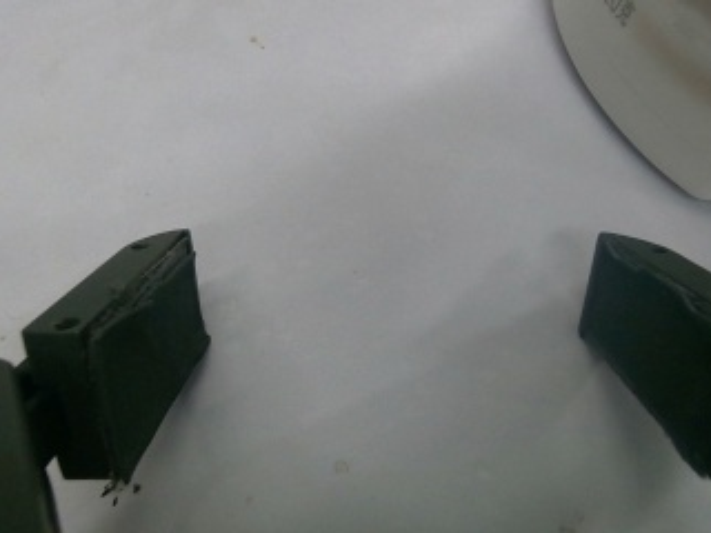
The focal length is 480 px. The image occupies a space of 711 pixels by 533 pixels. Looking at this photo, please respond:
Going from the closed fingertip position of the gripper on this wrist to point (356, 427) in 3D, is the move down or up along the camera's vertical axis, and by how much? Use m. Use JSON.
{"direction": "down", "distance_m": 0.030}

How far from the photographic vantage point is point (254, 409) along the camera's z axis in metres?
0.097

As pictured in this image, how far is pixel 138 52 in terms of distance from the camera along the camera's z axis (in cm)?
13.6

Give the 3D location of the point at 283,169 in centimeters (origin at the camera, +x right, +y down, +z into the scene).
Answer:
(-1.8, -2.4, 12.0)

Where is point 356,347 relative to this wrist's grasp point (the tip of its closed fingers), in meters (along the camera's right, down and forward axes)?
(-0.011, 0.015, -0.009)

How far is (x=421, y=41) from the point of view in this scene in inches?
5.42

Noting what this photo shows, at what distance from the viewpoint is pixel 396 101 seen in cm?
12.9

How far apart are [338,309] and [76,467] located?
0.183 ft

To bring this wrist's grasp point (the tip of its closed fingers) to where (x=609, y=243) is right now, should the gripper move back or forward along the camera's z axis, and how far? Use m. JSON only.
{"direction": "back", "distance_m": 0.023}

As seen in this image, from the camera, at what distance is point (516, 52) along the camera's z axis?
0.136 m

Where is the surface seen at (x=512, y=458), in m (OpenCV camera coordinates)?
(0.031, 0.038, 0.094)

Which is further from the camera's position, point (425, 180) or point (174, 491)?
point (425, 180)

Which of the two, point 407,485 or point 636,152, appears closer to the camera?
point 407,485

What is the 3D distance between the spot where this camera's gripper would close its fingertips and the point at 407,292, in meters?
0.005

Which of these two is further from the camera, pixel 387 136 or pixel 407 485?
pixel 387 136

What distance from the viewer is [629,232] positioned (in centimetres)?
11.4

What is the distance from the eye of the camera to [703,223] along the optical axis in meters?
0.114

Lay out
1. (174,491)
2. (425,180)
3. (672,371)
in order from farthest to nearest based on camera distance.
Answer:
(425,180), (174,491), (672,371)

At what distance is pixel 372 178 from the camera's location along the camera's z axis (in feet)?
0.391

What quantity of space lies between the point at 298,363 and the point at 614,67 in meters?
0.118

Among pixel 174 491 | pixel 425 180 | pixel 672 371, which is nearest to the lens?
pixel 672 371

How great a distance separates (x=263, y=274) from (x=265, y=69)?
6.1cm

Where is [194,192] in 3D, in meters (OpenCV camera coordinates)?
(-0.039, -0.018, 0.117)

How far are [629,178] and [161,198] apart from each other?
4.55 inches

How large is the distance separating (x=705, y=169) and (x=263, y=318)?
115mm

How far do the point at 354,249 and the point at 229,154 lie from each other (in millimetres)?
41

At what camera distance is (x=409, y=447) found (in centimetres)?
9.5
